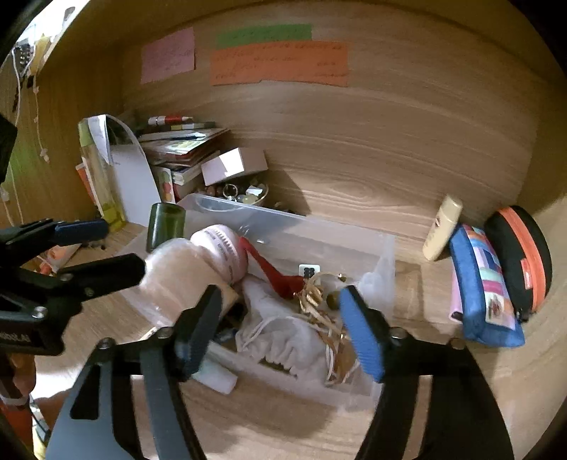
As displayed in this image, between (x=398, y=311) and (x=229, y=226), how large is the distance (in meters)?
0.240

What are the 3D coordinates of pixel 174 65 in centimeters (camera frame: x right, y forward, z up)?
(-18.4, 26.2, 29.6)

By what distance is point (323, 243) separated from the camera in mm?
240

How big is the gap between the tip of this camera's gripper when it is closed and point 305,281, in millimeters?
56

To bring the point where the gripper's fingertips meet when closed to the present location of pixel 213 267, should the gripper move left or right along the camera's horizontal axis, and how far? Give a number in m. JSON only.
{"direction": "left", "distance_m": 0.056}

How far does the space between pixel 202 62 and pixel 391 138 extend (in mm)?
307

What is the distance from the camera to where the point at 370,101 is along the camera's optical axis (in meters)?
0.223

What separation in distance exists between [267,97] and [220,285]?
258 mm

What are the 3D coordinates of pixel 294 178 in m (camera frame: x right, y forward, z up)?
(0.023, 0.332, 0.089)

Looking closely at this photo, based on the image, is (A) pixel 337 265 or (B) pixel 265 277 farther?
(A) pixel 337 265

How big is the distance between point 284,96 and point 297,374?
12.52 inches

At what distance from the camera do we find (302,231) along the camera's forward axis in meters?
0.239

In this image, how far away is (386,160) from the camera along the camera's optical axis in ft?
0.864

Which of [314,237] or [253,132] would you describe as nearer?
[314,237]

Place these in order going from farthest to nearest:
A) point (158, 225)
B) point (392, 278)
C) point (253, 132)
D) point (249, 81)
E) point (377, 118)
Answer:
point (253, 132)
point (249, 81)
point (377, 118)
point (158, 225)
point (392, 278)

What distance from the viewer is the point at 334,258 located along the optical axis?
24.8cm

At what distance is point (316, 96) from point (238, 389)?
34.4cm

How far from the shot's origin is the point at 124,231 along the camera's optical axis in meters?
0.332

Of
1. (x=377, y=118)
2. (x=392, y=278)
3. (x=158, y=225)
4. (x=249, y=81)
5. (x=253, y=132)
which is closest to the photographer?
(x=392, y=278)

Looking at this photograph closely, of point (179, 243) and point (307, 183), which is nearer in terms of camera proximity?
point (179, 243)

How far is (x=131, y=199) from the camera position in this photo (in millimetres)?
314

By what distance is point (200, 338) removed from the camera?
0.080 meters

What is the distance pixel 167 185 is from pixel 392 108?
12.79 inches

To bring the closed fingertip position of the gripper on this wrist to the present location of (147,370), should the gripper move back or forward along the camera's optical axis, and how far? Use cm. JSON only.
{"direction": "back", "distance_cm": 7.7}

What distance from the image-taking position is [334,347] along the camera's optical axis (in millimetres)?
143

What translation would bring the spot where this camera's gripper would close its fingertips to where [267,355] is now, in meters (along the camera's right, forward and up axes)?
(-0.010, 0.018, -0.053)

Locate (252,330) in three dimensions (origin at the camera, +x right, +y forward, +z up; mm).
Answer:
(-22, 163, -76)
